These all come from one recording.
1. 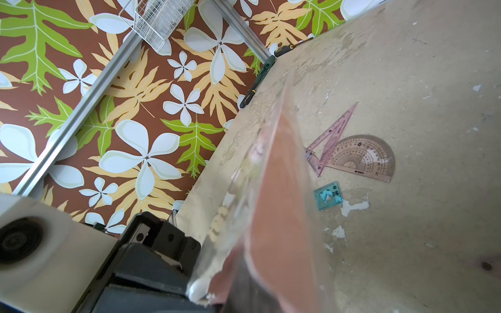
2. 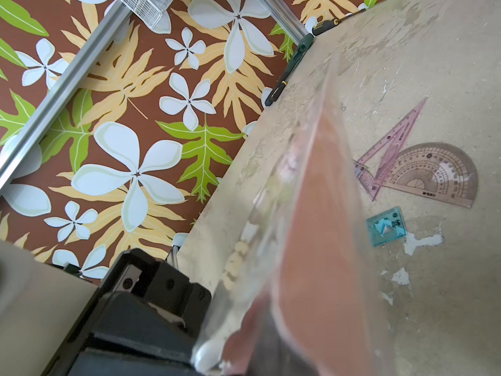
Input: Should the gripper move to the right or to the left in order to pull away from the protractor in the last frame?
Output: left
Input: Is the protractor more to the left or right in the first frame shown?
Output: right
